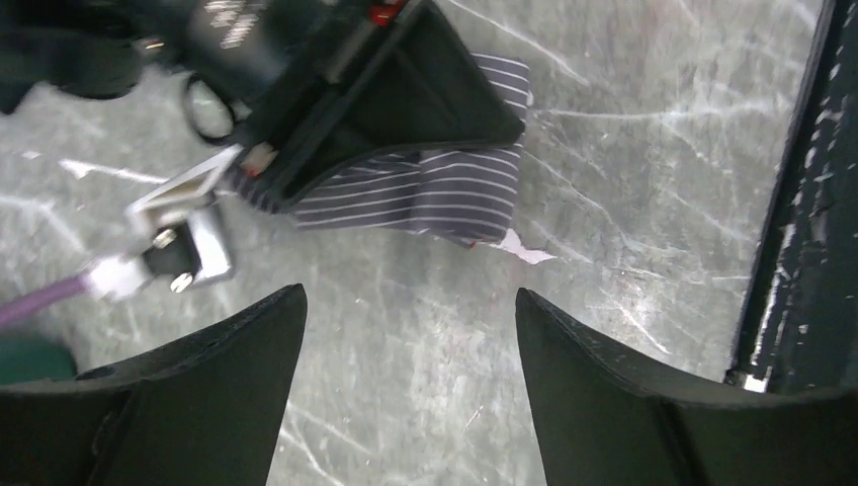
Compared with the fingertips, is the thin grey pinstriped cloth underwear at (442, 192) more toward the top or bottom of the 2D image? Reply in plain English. The thin grey pinstriped cloth underwear at (442, 192) is nearer the top of the 2D image than the fingertips.
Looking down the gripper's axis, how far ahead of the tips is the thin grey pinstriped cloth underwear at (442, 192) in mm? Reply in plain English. In the gripper's forward direction, the gap from the tips to the thin grey pinstriped cloth underwear at (442, 192) measures 76 mm.
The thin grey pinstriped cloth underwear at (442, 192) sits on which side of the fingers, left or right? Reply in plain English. To reach the thin grey pinstriped cloth underwear at (442, 192), the hand has to go right.
